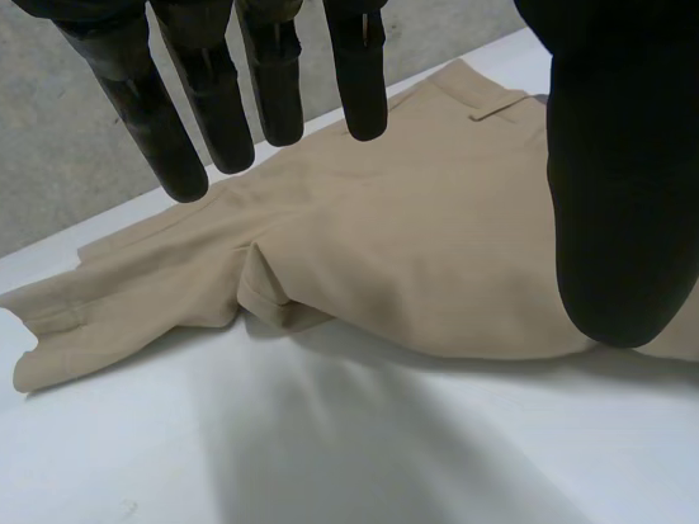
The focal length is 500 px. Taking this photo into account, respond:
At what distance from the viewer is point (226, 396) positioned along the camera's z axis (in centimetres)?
24.7

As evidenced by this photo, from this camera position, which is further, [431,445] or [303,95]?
[303,95]

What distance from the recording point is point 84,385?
29.9cm

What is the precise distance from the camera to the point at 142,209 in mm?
660

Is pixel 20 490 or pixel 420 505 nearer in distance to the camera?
pixel 420 505

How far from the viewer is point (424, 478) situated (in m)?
0.173

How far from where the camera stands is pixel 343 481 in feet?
0.601

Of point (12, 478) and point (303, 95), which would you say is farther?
point (303, 95)

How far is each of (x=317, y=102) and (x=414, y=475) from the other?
670 mm

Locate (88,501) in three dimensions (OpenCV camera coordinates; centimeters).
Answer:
(-11.4, 10.5, 21.6)

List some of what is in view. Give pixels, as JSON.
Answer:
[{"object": "cloth", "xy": [398, 220]}]

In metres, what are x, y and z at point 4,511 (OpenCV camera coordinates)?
(-0.159, 0.116, 0.229)

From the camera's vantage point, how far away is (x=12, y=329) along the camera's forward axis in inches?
16.78

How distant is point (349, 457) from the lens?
191 millimetres

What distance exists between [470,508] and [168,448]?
0.140 metres

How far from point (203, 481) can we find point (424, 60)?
75.1 centimetres

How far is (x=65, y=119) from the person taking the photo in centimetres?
64.4

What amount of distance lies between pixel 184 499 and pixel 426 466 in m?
0.099
